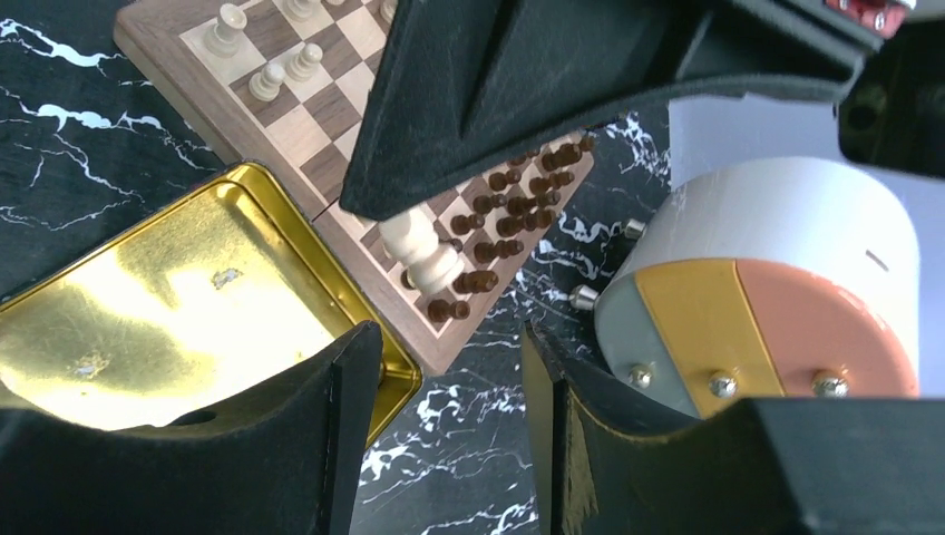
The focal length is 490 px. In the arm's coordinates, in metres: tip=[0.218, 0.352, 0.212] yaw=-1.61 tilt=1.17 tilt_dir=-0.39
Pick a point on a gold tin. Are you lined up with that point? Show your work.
Gold tin: at (214, 295)
Spot straight below the gripper: (258, 345)
Offset right in the image ≈ -0.027 m
Offset up in the image ≈ 0.028 m
Image right, in the arm's axes = (cos(yaw), sin(yaw)) = (cos(-1.61), sin(-1.61)) = (-0.039, -0.999)
Image up, in the arm's axes = (-sin(yaw), cos(yaw)) = (0.999, -0.039)
Move = offset right × image right + offset up × image up = -0.027 × (-0.039, -0.999) + 0.028 × (0.999, -0.039) = (0.029, 0.026) m
Goal = tip + move = (0.218, 0.352) + (0.029, 0.026) = (0.247, 0.378) m
Distance to move = √(0.029² + 0.026²) = 0.039 m
Lined up (within 0.02 m)? 0.039 ≥ 0.02, so no
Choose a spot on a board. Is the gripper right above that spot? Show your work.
Board: at (293, 133)
Spot straight below the gripper: (258, 345)
Offset right in the image ≈ 0.004 m
Offset up in the image ≈ 0.129 m
Image right, in the arm's axes = (cos(yaw), sin(yaw)) = (cos(-1.61), sin(-1.61)) = (-0.039, -0.999)
Image up, in the arm's axes = (-sin(yaw), cos(yaw)) = (0.999, -0.039)
Move = offset right × image right + offset up × image up = 0.004 × (-0.039, -0.999) + 0.129 × (0.999, -0.039) = (0.129, -0.009) m
Goal = tip + move = (0.218, 0.352) + (0.129, -0.009) = (0.347, 0.343) m
Distance to move = √(0.129² + (-0.009)²) = 0.129 m
Lined up (within 0.02 m)? 0.129 ≥ 0.02, so no
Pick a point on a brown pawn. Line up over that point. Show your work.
Brown pawn: at (444, 311)
Spot straight below the gripper: (258, 345)
Offset right in the image ≈ 0.115 m
Offset up in the image ≈ 0.025 m
Image right, in the arm's axes = (cos(yaw), sin(yaw)) = (cos(-1.61), sin(-1.61)) = (-0.039, -0.999)
Image up, in the arm's axes = (-sin(yaw), cos(yaw)) = (0.999, -0.039)
Move = offset right × image right + offset up × image up = 0.115 × (-0.039, -0.999) + 0.025 × (0.999, -0.039) = (0.020, -0.116) m
Goal = tip + move = (0.218, 0.352) + (0.020, -0.116) = (0.238, 0.236) m
Distance to move = √(0.020² + (-0.116)²) = 0.118 m
Lined up to begin with (within 0.02 m)? 0.118 ≥ 0.02, so no
